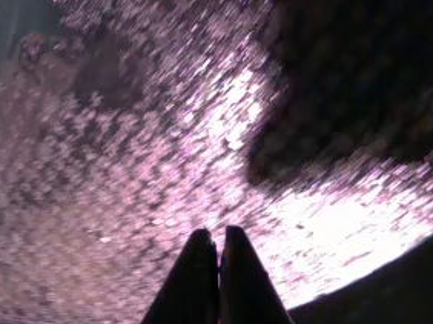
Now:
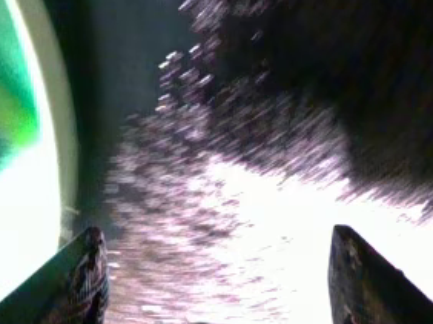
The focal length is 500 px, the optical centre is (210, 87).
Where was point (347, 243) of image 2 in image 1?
on the gripper
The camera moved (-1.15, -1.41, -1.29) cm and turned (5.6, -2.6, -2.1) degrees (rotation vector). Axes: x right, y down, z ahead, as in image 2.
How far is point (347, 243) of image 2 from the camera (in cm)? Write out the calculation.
In image 1: it moves with the camera, so can't triangulate
Depth ≈ 8.6 cm
